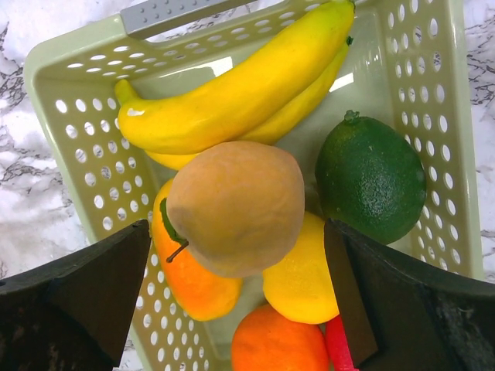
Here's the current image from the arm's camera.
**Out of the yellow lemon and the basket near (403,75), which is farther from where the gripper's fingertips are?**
basket

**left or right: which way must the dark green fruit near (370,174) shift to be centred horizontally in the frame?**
left

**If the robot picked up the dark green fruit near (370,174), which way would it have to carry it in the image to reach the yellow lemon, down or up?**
down

